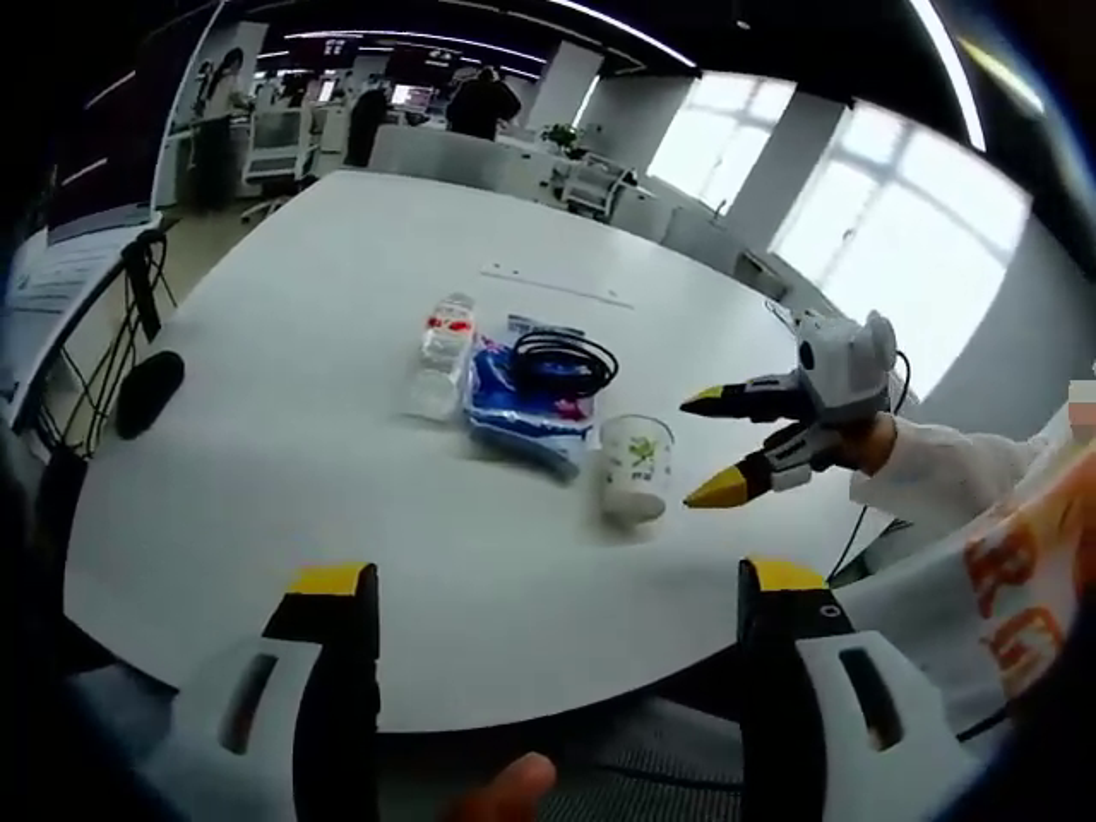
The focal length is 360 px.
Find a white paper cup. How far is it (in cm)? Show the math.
Location: (637, 444)
Endpoints: (637, 415), (637, 523)
Size in the image = 523 - 415 = 108 px
Real size ≈ 9.6 cm
Depth = focal length × real size / size in the image = 360 × 9.6 / 108 = 32.0 cm
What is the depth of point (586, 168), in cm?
277.0
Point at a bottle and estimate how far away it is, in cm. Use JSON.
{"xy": [451, 326], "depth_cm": 32.7}
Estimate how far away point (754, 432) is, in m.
0.520
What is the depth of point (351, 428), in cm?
27.3
